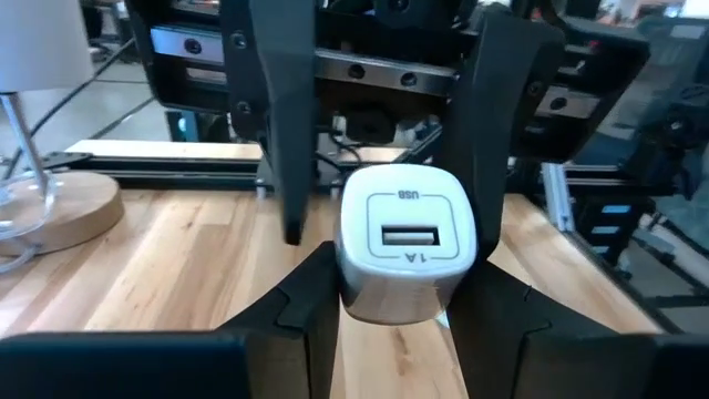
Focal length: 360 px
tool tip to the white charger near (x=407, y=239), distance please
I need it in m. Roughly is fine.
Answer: From the end effector fingertips to the white charger near (x=407, y=239) it is 0.03 meters.
